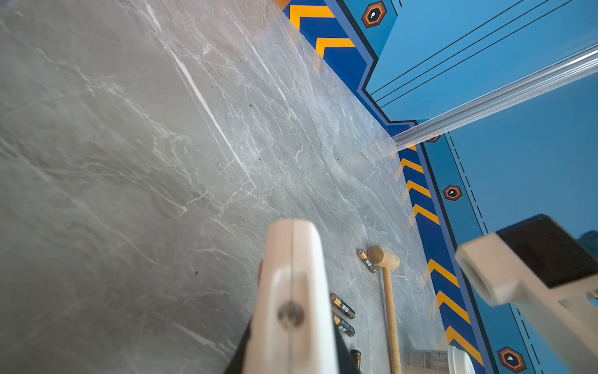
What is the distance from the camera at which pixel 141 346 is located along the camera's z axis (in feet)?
0.37

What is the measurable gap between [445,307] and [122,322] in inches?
30.09

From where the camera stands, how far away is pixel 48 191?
105 mm

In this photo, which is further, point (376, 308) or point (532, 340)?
point (532, 340)

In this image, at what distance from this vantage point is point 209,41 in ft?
0.71

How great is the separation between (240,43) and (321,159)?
0.577 ft

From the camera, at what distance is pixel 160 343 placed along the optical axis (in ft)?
0.39

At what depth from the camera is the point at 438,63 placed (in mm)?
522

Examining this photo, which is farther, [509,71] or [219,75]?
[509,71]

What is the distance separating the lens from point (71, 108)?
4.74 inches

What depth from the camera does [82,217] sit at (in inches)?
4.37

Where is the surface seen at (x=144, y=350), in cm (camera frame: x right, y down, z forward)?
(-8.0, 8.5, 11.4)

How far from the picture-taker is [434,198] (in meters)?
0.68

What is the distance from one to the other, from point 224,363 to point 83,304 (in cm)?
9.0

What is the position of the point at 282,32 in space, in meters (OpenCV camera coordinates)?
(-0.014, -0.231, 0.343)

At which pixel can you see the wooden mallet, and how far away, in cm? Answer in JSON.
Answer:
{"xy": [388, 291], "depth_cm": 32.8}

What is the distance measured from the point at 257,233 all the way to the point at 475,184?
0.72 metres

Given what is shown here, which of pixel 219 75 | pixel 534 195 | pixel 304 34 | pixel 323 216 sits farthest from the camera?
pixel 534 195
